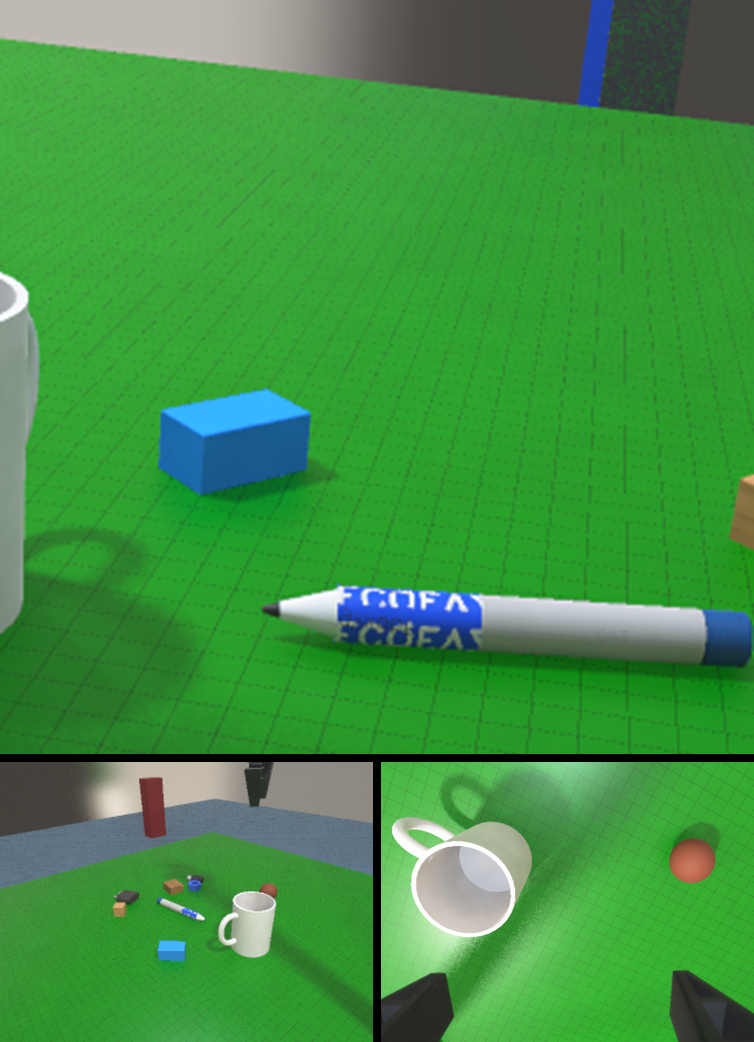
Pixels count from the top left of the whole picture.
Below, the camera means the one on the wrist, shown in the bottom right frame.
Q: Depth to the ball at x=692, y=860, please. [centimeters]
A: Close to 28.5 cm.
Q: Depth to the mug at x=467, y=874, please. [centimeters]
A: Close to 33.5 cm.
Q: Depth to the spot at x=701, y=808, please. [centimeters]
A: Close to 30.8 cm.
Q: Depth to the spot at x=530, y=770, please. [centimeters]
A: Close to 30.1 cm.
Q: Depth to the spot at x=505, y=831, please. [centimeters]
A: Close to 29.6 cm.
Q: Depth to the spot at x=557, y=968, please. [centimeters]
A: Close to 37.9 cm.
